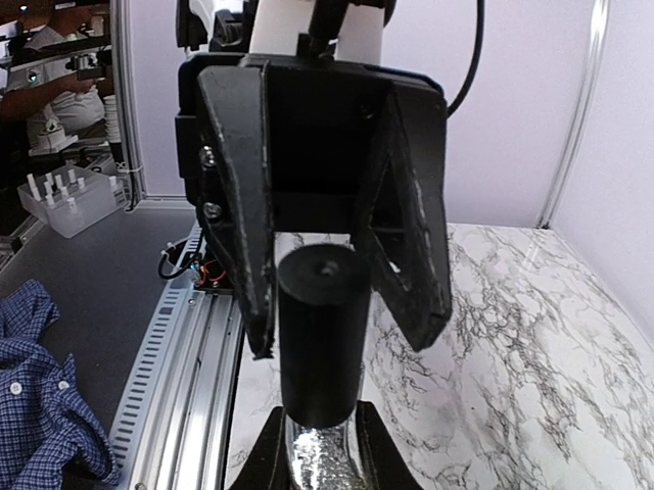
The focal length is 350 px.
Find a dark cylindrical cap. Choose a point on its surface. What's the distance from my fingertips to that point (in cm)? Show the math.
Where the fingertips would meet: at (322, 420), depth ≈ 9.4 cm
Dark cylindrical cap: at (323, 280), depth ≈ 5.1 cm
Forward = object depth - fingertip depth = 5.1 - 9.4 = -4.3 cm
Right of the fingertips ≈ 0.0 cm
Down from the fingertips ≈ -4.6 cm
Straight-line distance = sqrt(forward^2 + right^2 + down^2) = sqrt((-4.3)^2 + 0.0^2 + (-4.6)^2) = 6.3 cm
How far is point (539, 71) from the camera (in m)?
0.63
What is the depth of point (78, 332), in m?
0.41
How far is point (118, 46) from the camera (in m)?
0.55
